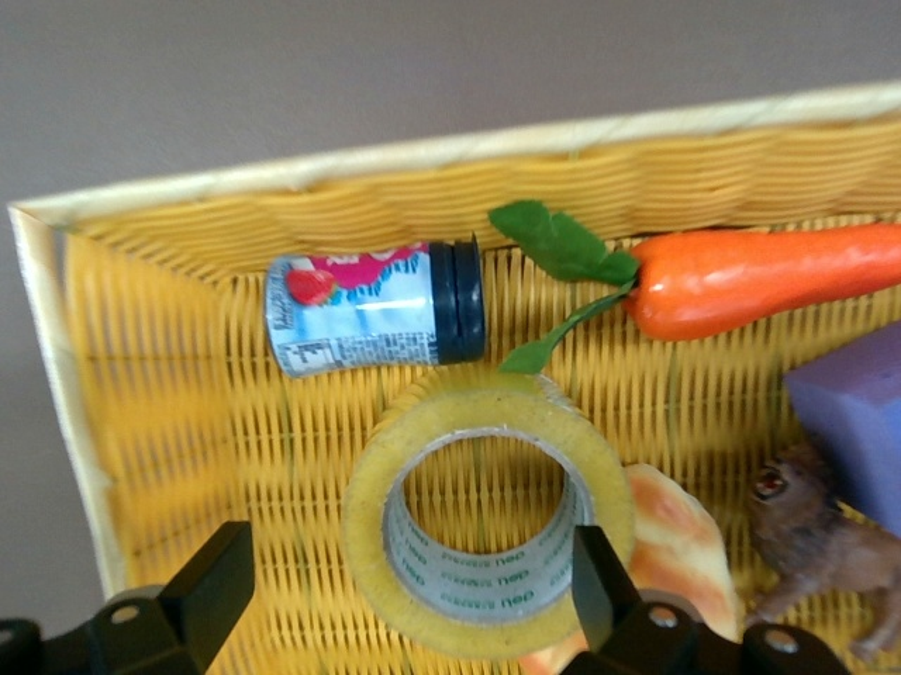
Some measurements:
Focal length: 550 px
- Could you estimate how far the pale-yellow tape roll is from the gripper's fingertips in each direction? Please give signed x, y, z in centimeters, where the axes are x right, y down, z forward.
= [3.0, 4.9, 5.9]
